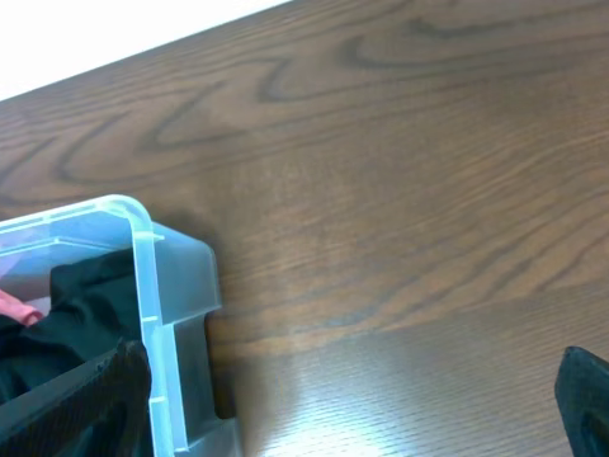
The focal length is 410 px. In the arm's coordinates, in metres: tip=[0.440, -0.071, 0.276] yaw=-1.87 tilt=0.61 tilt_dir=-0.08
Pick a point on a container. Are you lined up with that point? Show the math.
Container: pixel (8, 253)
Going straight down, the gripper lands at: (401, 316)
Offset right in the image ≈ -0.297 m
Offset up in the image ≈ 0.048 m
Image right, in the arm's axes = (cos(yaw), sin(yaw)) = (cos(-1.87), sin(-1.87)) = (-0.295, -0.956)
Image up, in the arm's axes = (-sin(yaw), cos(yaw)) = (0.956, -0.295)
Move = offset right × image right + offset up × image up = -0.297 × (-0.295, -0.956) + 0.048 × (0.956, -0.295) = (0.134, 0.270) m
Target = tip + move = (0.440, -0.071) + (0.134, 0.270) = (0.574, 0.199) m
Distance to move = √(0.134² + 0.270²) = 0.301 m
Lined up (within 0.02 m)? 0.301 ≥ 0.02, so no
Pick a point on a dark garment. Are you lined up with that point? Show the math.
Dark garment: pixel (10, 356)
Going straight down, the gripper lands at: (401, 316)
Offset right in the image ≈ -0.353 m
Offset up in the image ≈ -0.040 m
Image right, in the arm's axes = (cos(yaw), sin(yaw)) = (cos(-1.87), sin(-1.87)) = (-0.295, -0.956)
Image up, in the arm's axes = (-sin(yaw), cos(yaw)) = (0.956, -0.295)
Move = offset right × image right + offset up × image up = -0.353 × (-0.295, -0.956) + (-0.040) × (0.956, -0.295) = (0.066, 0.349) m
Target = tip + move = (0.440, -0.071) + (0.066, 0.349) = (0.506, 0.278) m
Distance to move = √(0.066² + 0.349²) = 0.355 m
Lined up (within 0.02 m)? 0.355 ≥ 0.02, so no
